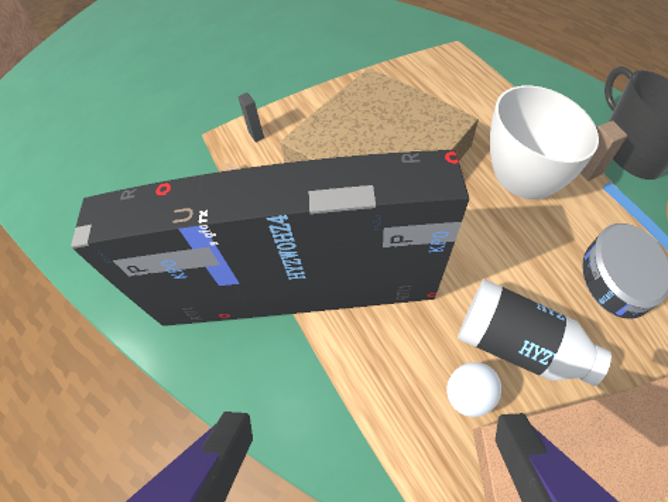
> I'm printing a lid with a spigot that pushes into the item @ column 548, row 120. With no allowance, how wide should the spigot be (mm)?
95
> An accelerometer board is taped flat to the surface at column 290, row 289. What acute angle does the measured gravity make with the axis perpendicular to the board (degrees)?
90
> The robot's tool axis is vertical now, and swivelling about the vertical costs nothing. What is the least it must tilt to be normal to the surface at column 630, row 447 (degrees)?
0
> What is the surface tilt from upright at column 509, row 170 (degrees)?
12
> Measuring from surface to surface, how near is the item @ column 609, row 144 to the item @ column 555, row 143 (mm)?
14
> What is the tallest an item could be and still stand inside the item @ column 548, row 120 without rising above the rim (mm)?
73
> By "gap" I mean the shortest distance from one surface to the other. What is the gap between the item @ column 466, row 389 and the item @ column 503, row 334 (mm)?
11
